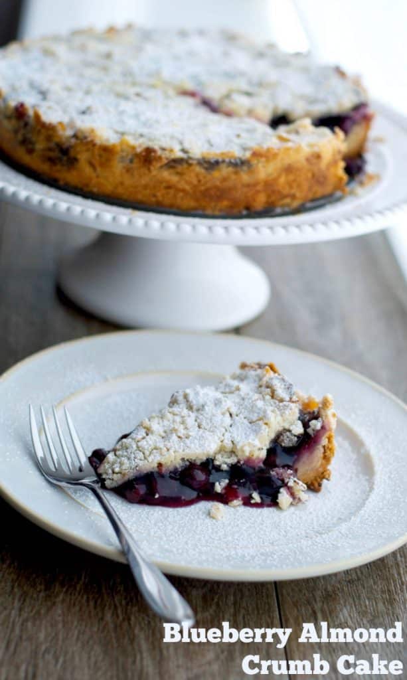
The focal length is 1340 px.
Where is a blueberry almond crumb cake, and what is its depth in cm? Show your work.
Location: (226, 445)
Edges: (95, 469), (336, 422)
Apparent size = sqrt((336 - 95)**2 + (469 - 422)**2) = 246 px
True size ~ 11.8 cm
Depth = focal length * true size / apparent size = 1340 * 11.8 / 246 = 64.3 cm
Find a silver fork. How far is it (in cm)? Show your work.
Location: (87, 479)
Edges: (30, 404), (186, 624)
Apparent size = sqrt((186 - 30)**2 + (624 - 404)**2) = 270 px
True size ~ 11.9 cm
Depth = focal length * true size / apparent size = 1340 * 11.9 / 270 = 59.1 cm
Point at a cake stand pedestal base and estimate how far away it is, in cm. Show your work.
Location: (164, 283)
Edges: (60, 273), (268, 293)
Apparent size = sqrt((268 - 60)**2 + (293 - 273)**2) = 209 px
True size ~ 13.9 cm
Depth = focal length * true size / apparent size = 1340 * 13.9 / 209 = 89.1 cm
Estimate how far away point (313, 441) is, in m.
0.66
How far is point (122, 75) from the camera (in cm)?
90.7
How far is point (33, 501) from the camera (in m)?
0.61
